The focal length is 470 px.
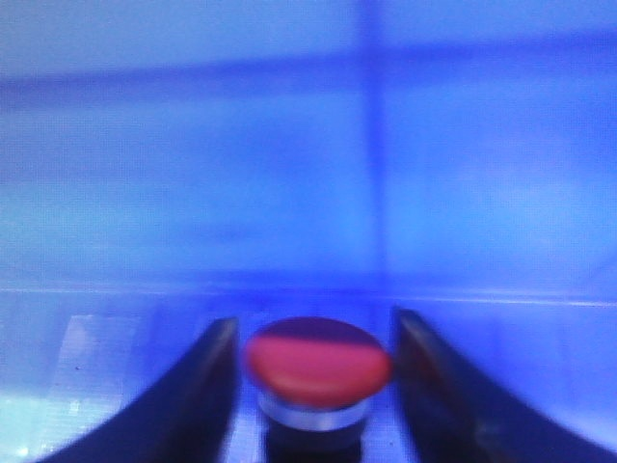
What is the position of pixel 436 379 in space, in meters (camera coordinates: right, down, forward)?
(0.023, 0.028, 0.083)

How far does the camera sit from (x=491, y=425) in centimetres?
6.8

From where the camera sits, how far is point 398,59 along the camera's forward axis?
69mm

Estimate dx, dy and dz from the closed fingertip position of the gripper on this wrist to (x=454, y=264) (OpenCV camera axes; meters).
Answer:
(0.042, -0.019, 0.026)

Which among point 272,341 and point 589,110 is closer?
point 589,110

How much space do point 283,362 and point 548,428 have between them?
0.053 m

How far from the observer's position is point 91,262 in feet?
0.548

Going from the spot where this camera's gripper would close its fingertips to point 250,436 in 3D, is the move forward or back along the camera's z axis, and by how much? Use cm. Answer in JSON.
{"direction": "forward", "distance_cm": 2.5}

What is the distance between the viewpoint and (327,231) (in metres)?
0.126

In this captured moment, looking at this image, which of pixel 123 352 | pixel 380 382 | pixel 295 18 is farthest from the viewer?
pixel 123 352

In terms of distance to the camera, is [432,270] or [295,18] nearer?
[295,18]

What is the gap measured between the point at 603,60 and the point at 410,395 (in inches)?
2.41

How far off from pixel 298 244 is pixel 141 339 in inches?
3.67

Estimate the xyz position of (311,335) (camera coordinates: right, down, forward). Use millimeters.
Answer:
(2, 27, 111)

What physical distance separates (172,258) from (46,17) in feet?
0.325

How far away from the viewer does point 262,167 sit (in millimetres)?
99

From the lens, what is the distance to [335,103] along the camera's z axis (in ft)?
0.259

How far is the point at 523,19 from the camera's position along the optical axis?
0.062 m

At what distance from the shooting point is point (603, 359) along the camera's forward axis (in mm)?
162

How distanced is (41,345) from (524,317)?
0.622ft

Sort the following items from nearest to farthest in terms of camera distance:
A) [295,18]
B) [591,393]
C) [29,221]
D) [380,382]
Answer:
[295,18], [380,382], [29,221], [591,393]

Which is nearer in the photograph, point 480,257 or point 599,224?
point 599,224

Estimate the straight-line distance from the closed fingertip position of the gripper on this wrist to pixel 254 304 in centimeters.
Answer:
7.6

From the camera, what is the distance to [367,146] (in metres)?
0.089

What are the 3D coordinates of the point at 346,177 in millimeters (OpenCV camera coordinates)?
(9, -9, 100)

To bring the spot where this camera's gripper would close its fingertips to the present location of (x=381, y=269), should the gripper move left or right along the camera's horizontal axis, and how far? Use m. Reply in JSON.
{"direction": "right", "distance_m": 0.021}

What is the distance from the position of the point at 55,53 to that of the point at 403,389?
82mm
